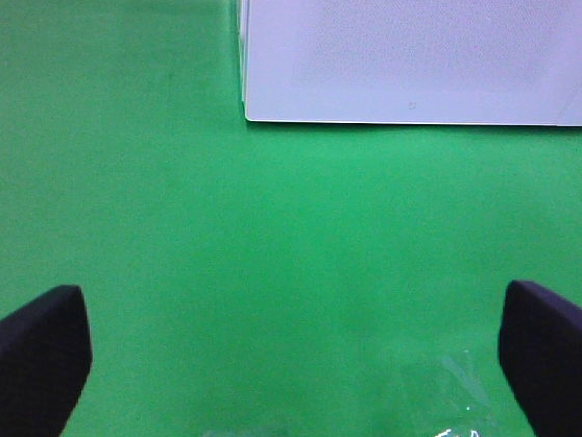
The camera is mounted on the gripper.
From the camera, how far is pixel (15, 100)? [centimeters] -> 53.8 cm
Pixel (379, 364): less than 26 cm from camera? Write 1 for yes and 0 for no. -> 0
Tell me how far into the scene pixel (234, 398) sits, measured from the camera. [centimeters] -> 36.4 cm
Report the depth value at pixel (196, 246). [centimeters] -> 43.9 cm
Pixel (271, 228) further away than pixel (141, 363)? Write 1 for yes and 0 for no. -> 1
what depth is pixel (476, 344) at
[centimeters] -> 39.9 cm
